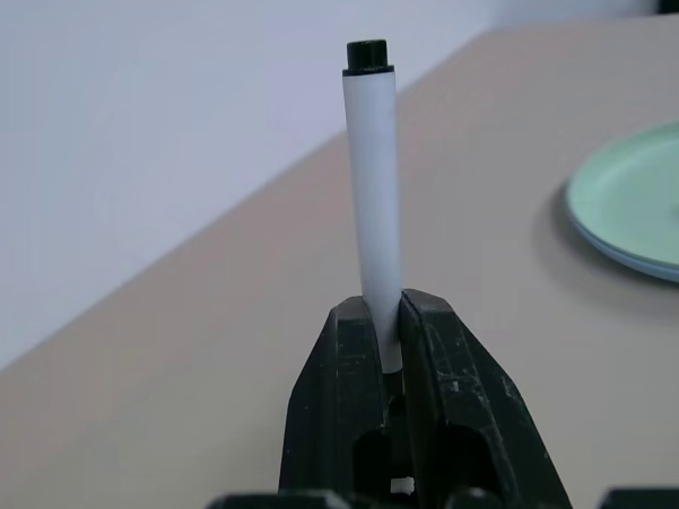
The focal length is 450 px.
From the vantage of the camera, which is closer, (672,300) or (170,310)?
(672,300)

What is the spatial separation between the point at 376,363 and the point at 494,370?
0.018 metres

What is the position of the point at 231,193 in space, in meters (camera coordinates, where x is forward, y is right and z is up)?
(0.621, -0.151, 0.085)

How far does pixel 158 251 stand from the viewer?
58.1 centimetres

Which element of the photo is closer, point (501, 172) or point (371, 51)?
point (371, 51)

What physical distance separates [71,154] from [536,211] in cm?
47.6

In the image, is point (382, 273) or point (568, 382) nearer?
point (382, 273)

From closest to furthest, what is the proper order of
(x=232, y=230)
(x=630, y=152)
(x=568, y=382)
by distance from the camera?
(x=568, y=382), (x=630, y=152), (x=232, y=230)

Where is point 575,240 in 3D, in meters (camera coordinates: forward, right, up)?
(0.348, 0.184, 0.011)

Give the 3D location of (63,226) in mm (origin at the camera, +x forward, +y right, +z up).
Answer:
(500, -312, 32)

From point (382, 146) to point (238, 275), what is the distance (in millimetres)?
407

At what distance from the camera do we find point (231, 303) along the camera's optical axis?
444 mm

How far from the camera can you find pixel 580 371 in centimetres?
27.0

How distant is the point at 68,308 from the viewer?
0.533 m

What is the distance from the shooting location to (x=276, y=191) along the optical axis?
1.904 ft

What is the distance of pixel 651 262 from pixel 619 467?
0.445 feet

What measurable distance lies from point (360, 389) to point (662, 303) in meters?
0.300

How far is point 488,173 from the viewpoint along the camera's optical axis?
1.486 feet

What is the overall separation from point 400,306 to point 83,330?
506 millimetres

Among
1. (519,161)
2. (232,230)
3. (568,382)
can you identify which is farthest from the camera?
(232,230)

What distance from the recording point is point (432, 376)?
0.068 meters

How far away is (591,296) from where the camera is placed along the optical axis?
306 millimetres

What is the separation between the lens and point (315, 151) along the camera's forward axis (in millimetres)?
624
